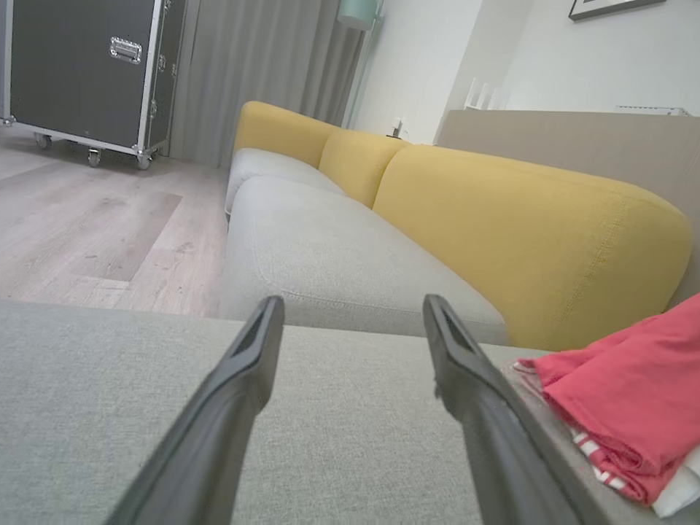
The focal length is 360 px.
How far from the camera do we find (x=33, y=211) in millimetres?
1328

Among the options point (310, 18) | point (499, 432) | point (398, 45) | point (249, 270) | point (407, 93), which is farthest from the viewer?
point (310, 18)

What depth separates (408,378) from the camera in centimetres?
34.4

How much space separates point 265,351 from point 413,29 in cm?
280.5

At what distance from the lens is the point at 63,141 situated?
253.4cm

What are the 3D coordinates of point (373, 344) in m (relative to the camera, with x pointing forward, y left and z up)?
(0.406, -0.027, -0.094)

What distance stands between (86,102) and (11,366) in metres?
2.399

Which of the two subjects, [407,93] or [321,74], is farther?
[321,74]

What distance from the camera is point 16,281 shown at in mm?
903

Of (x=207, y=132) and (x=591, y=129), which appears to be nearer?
(x=591, y=129)

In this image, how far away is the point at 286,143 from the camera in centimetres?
263.4

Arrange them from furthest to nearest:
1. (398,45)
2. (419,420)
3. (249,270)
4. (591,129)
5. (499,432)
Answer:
(398,45) → (591,129) → (249,270) → (419,420) → (499,432)

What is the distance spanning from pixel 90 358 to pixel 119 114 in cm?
235.2

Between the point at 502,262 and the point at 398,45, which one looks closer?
the point at 502,262

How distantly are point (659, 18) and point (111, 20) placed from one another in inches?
98.33

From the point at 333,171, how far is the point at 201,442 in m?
2.329

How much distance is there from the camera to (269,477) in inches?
7.84

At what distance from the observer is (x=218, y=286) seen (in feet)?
3.992

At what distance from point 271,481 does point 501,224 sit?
85.1 centimetres

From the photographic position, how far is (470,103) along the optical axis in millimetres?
1792

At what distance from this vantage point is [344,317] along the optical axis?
0.586 metres

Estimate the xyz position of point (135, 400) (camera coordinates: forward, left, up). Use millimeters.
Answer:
(226, 140, -90)

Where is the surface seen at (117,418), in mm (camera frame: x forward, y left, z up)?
(208, 141, -95)
